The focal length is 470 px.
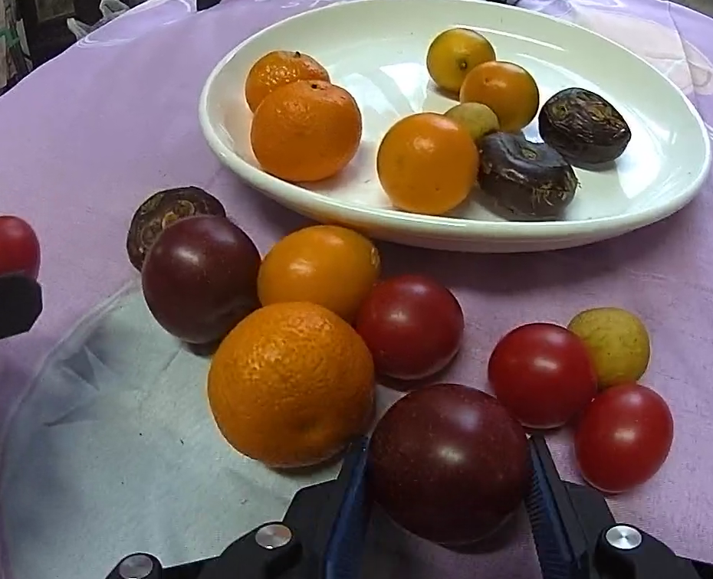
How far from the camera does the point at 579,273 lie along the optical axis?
0.162 m

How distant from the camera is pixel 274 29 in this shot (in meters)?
0.259

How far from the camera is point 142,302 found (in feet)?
0.577

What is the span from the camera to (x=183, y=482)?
128 mm

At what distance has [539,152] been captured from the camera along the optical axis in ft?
0.562

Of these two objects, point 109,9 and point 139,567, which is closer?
point 139,567

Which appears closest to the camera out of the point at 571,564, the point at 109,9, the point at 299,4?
the point at 571,564

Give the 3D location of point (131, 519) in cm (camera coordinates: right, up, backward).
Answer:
(-7.2, -6.7, -12.1)

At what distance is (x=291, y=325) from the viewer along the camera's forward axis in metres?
0.115

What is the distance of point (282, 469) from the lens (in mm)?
128

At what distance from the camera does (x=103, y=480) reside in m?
0.129

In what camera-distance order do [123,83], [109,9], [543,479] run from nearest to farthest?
[543,479] → [123,83] → [109,9]

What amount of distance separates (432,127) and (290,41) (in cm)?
16.2

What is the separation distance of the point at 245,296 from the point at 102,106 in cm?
26.8

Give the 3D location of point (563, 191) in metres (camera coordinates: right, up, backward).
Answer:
(0.074, 0.037, -0.158)

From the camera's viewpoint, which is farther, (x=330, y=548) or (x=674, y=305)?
(x=674, y=305)

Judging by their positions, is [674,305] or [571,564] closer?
[571,564]

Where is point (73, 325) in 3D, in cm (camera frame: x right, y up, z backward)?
(-12.0, -1.2, -17.3)

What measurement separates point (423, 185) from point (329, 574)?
12.5cm

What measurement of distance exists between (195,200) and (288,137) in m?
0.044

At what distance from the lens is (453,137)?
156mm

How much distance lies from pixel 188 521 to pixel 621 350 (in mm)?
135

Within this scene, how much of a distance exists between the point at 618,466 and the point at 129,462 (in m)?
0.144
